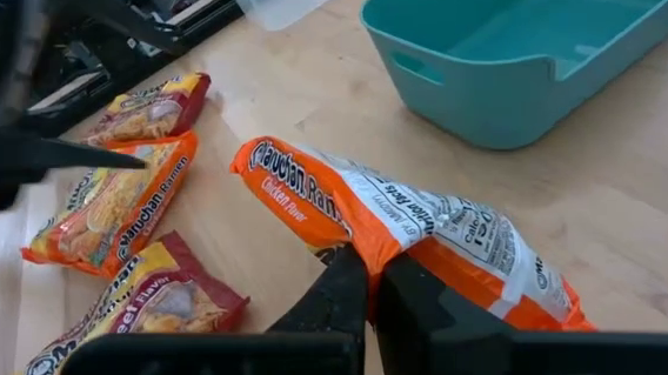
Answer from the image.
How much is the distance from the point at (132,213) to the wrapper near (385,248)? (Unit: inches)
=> About 10.5 inches
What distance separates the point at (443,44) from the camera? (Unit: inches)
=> About 12.4 inches
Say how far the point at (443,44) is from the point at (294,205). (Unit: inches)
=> About 9.9 inches
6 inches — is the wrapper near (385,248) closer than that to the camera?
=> Yes
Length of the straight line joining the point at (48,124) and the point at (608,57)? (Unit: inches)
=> About 23.9 inches
